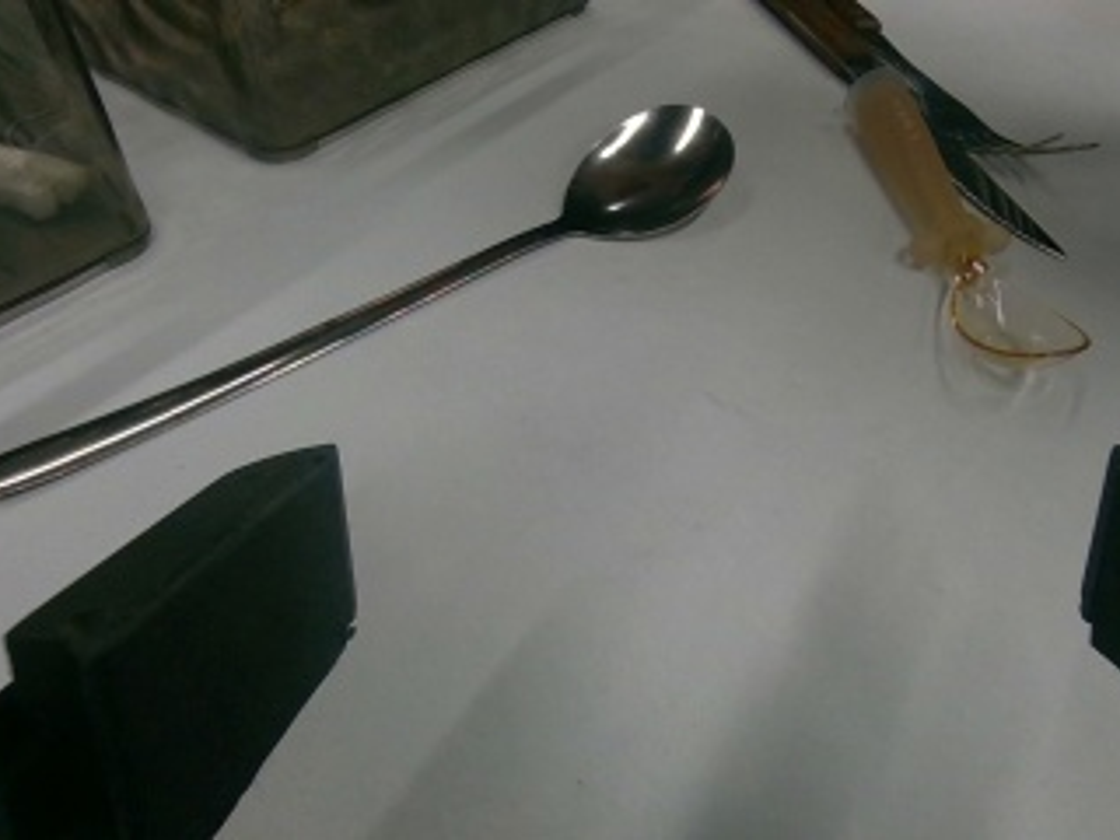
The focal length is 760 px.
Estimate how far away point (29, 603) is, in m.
0.123
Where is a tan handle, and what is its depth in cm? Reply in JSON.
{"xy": [953, 236], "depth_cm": 20.5}
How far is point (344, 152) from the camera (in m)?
0.209
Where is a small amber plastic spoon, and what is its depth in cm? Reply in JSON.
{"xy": [1006, 323], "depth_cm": 20.2}
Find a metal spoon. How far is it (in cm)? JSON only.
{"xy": [656, 169], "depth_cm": 20.1}
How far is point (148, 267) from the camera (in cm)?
17.2
